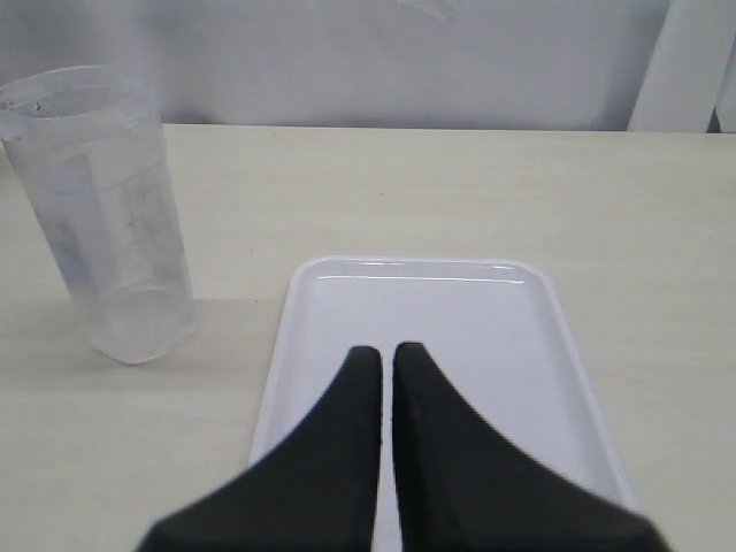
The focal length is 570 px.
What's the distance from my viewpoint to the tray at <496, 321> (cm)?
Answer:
40.8 centimeters
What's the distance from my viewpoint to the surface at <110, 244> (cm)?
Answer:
31.7 centimeters
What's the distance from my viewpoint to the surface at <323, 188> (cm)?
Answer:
56.8 centimeters
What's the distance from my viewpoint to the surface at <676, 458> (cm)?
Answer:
32.1 centimeters
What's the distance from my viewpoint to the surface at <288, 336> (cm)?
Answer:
38.3 centimeters
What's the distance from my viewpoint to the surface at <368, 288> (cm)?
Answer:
43.7 centimeters
